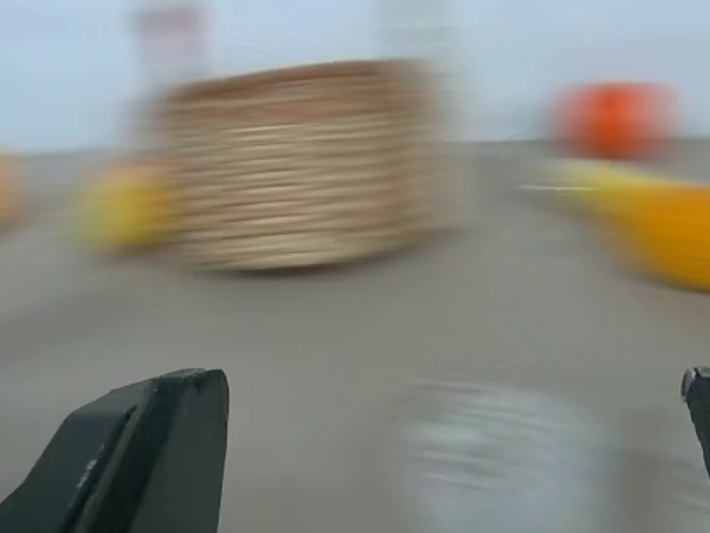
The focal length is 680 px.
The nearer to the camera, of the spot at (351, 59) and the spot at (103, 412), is the spot at (103, 412).
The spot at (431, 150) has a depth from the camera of forty-four centimetres.
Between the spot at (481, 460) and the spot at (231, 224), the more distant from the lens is the spot at (231, 224).
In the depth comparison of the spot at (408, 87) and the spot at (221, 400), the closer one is the spot at (221, 400).
